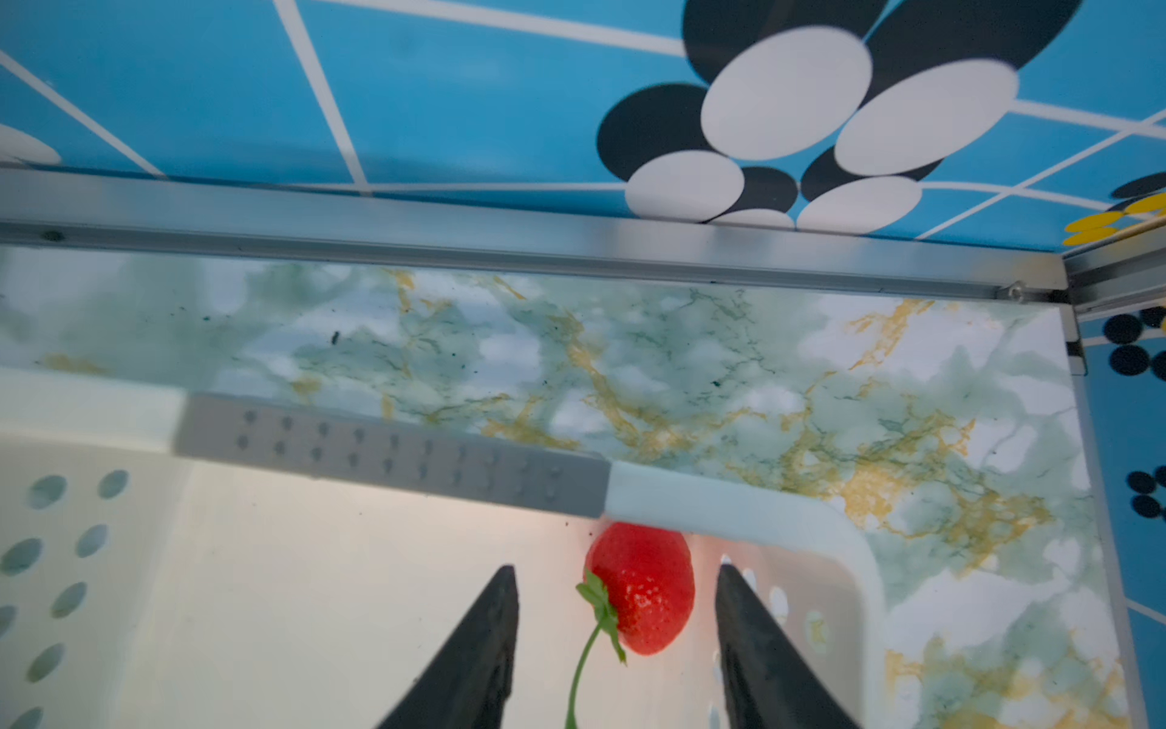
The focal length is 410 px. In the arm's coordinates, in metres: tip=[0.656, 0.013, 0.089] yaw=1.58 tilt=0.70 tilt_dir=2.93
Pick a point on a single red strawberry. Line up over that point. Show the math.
Single red strawberry: pixel (644, 587)
Where the gripper would land: (575, 535)
Error right in the picture ≈ 0.018 m
Error up in the picture ≈ -0.009 m
Picture right, in the arm's axes = (cos(yaw), sin(yaw)) = (cos(1.58), sin(1.58)) = (-0.009, 1.000)
Picture up, in the arm's axes = (-sin(yaw), cos(yaw)) = (-1.000, -0.009)
Move = error right · picture right + error up · picture up = 0.018 · (-0.009, 1.000) + (-0.009) · (-1.000, -0.009) = (0.009, 0.018) m
Goal = tip + move = (0.656, 0.013) + (0.009, 0.018) = (0.665, 0.031) m
Length of the move = √(0.009² + 0.018²) = 0.02012 m
Already lined up (within 0.02 m)? 0.02012 ≥ 0.02, so no
